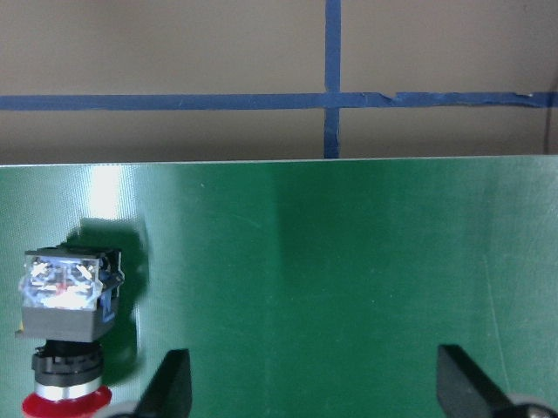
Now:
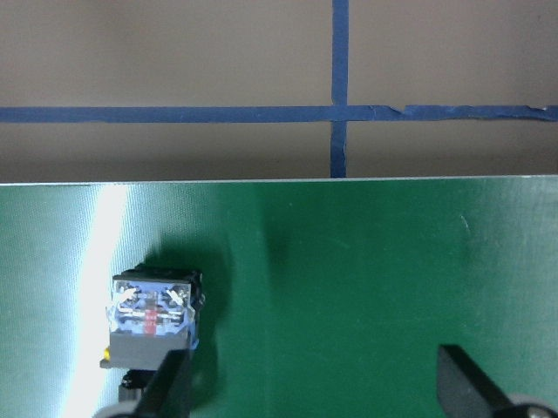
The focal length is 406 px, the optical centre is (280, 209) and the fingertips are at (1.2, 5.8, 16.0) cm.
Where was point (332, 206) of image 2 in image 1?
[328, 187]
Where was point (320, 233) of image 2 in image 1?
[317, 214]
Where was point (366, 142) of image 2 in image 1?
[359, 128]
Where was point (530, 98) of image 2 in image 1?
[516, 85]
